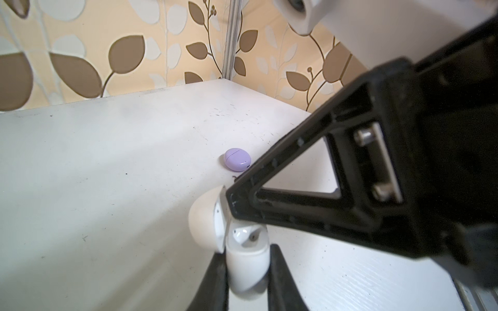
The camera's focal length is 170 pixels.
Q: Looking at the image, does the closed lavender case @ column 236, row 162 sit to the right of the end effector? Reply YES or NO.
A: NO
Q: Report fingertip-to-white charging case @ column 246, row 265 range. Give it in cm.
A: ~2.3 centimeters
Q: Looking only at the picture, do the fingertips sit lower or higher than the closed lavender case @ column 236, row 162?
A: lower
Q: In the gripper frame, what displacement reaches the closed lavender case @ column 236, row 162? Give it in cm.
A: 1.7 centimeters left, 5.7 centimeters down, 19.9 centimeters forward
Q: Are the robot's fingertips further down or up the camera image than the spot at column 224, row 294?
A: up
